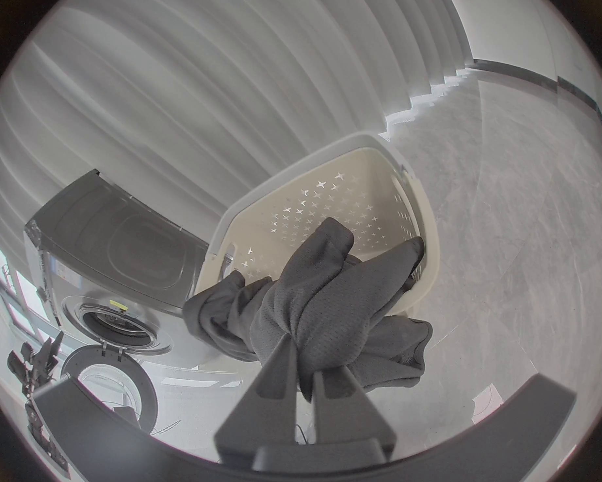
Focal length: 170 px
How far back from the lens is the beige laundry basket located at column 408, row 188? Use centimeters. Leave out the unit.
Answer:
14.0
Check the photo: how much farther is the point at column 265, row 136 than the point at column 179, row 314? Use centimeters. Leave out the unit.
Answer:
21.1
Please determine how far apart the point at column 179, row 314 and the beige laundry basket located at column 408, row 188 are. Use centimeters. Leave out the unit.
Answer:
60.2
I need to know: is the point at column 210, row 223 nearer the camera than the point at column 239, row 347 is? Answer yes or no.
Answer:
no
The point at column 350, row 129 and the point at column 172, row 279: which one is nearer to the camera?
Answer:
point at column 172, row 279
